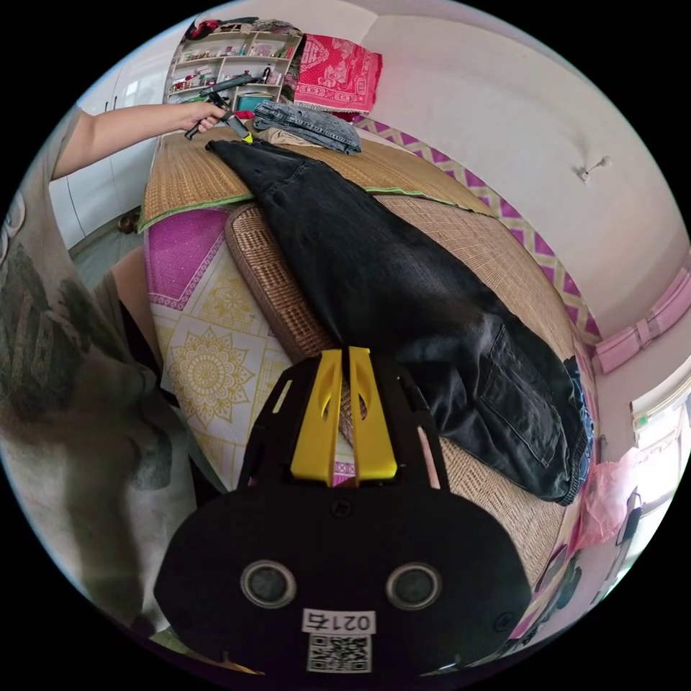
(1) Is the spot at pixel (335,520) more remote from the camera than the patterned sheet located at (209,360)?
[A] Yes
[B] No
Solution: B
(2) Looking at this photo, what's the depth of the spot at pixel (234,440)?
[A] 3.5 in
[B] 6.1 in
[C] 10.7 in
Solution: B
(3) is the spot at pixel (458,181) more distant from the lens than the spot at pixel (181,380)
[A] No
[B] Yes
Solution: B
